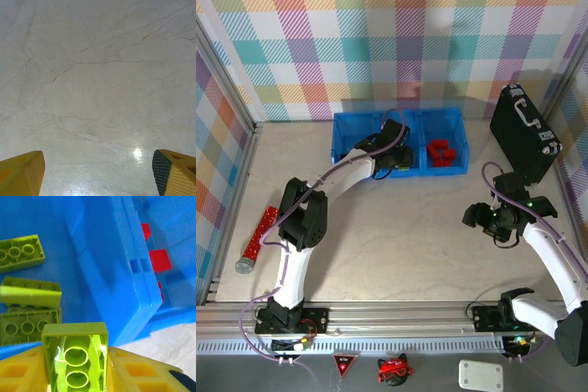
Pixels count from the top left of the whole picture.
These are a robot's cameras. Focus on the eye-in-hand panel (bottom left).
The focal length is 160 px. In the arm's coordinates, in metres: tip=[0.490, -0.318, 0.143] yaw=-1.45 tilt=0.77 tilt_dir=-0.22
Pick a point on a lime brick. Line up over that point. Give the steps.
Lime brick: pixel (75, 343)
Spot straight below the gripper: (76, 355)
Offset right in the image ≈ -0.004 m
Offset up in the image ≈ 0.007 m
Image right, in the arm's axes = (cos(yaw), sin(yaw)) = (cos(-1.45), sin(-1.45)) = (0.121, -0.993)
Image up, in the arm's axes = (-sin(yaw), cos(yaw)) = (0.993, 0.121)
Move = offset right · image right + offset up · image up = -0.004 · (0.121, -0.993) + 0.007 · (0.993, 0.121) = (0.006, 0.005) m
Goal = tip + move = (0.490, -0.318) + (0.006, 0.005) = (0.496, -0.313) m
Length of the move = √(0.006² + 0.005²) = 0.008 m
Lined up already (within 0.02 m)? 0.008 < 0.02, so yes
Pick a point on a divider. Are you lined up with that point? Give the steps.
Divider: pixel (126, 277)
Spot straight below the gripper: (76, 355)
Offset right in the image ≈ 0.044 m
Offset up in the image ≈ 0.054 m
Image right, in the arm's axes = (cos(yaw), sin(yaw)) = (cos(-1.45), sin(-1.45)) = (0.121, -0.993)
Image up, in the arm's axes = (-sin(yaw), cos(yaw)) = (0.993, 0.121)
Move = offset right · image right + offset up · image up = 0.044 · (0.121, -0.993) + 0.054 · (0.993, 0.121) = (0.059, -0.037) m
Goal = tip + move = (0.490, -0.318) + (0.059, -0.037) = (0.549, -0.355) m
Length of the move = √(0.059² + (-0.037)²) = 0.070 m
Lined up (within 0.02 m)? 0.070 ≥ 0.02, so no
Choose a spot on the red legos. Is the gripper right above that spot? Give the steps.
Red legos: pixel (159, 261)
Spot straight below the gripper: (76, 355)
Offset right in the image ≈ 0.152 m
Offset up in the image ≈ 0.116 m
Image right, in the arm's axes = (cos(yaw), sin(yaw)) = (cos(-1.45), sin(-1.45)) = (0.121, -0.993)
Image up, in the arm's axes = (-sin(yaw), cos(yaw)) = (0.993, 0.121)
Move = offset right · image right + offset up · image up = 0.152 · (0.121, -0.993) + 0.116 · (0.993, 0.121) = (0.134, -0.137) m
Goal = tip + move = (0.490, -0.318) + (0.134, -0.137) = (0.624, -0.455) m
Length of the move = √(0.134² + (-0.137)²) = 0.192 m
Lined up (within 0.02 m)? 0.192 ≥ 0.02, so no
